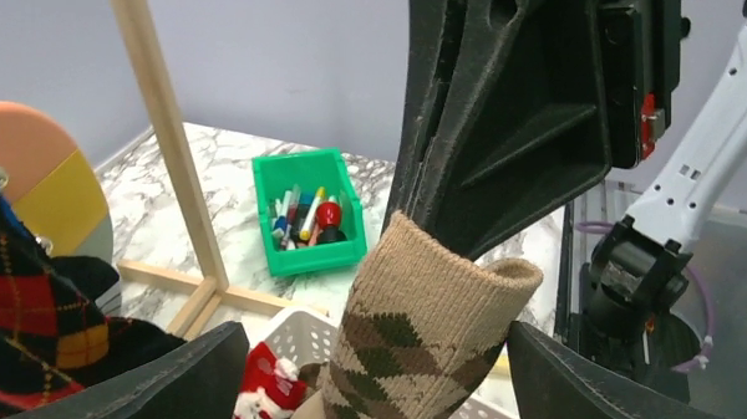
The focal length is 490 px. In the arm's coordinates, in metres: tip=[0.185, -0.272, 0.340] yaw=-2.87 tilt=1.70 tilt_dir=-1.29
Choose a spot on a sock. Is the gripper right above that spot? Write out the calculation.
Sock: pixel (428, 315)
Going straight down, the gripper lands at: (376, 333)
Error right in the image ≈ 0.014 m
Error up in the image ≈ -0.008 m (measured in the arm's xy plane; from this camera angle, the point appears above the landing spot)
Image right, in the arm's axes = (cos(yaw), sin(yaw)) = (cos(-2.87), sin(-2.87)) = (-0.963, -0.268)
Image up, in the arm's axes = (-sin(yaw), cos(yaw)) = (0.268, -0.963)
Move = error right · image right + error up · image up = 0.014 · (-0.963, -0.268) + (-0.008) · (0.268, -0.963) = (-0.016, 0.004) m
New position = tip + move = (0.185, -0.272) + (-0.016, 0.004) = (0.169, -0.268) m
Length of the move = √((-0.016)² + 0.004²) = 0.016 m
Lined up (within 0.02 m)? 0.016 < 0.02, so yes
